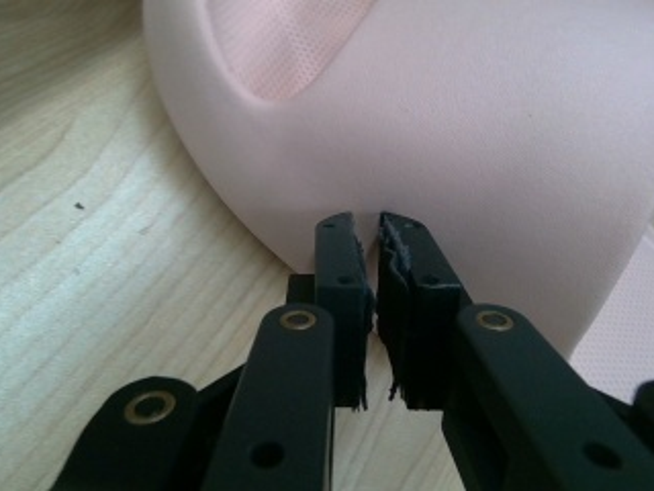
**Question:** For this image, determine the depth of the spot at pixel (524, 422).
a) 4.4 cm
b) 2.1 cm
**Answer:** a)

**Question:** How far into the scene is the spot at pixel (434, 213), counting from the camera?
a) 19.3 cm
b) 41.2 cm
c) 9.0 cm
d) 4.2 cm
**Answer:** c)

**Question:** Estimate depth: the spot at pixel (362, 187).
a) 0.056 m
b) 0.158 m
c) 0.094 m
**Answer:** c)

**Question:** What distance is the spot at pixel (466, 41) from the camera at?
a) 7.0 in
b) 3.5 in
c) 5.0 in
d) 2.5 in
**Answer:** b)

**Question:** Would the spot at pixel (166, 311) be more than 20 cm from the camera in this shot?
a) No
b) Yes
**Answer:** a)

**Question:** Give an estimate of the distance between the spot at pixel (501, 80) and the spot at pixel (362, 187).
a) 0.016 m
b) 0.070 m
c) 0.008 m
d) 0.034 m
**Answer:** d)

